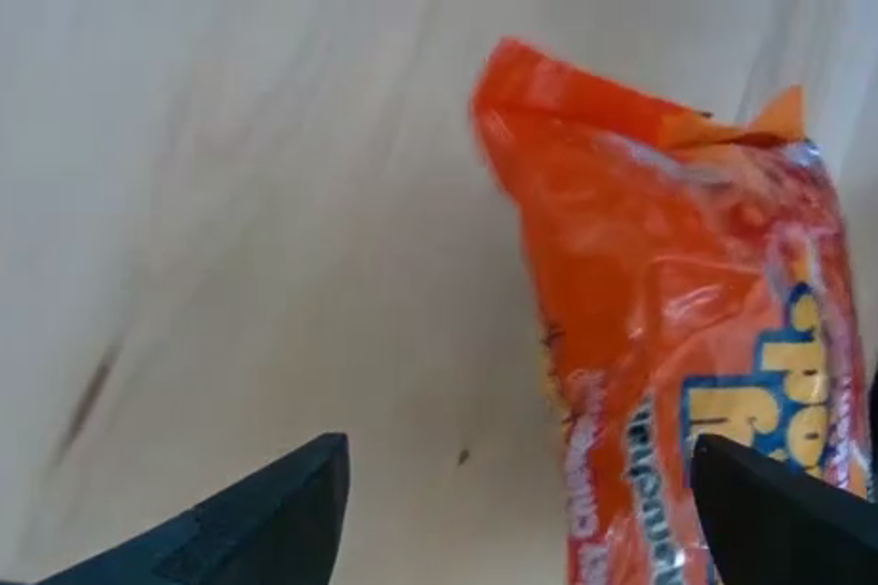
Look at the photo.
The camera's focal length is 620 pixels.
- In 3D, how far are the fingertips from the red-orange packet seen at (680, 210), in inches? Return JSON.
- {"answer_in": 2.1}
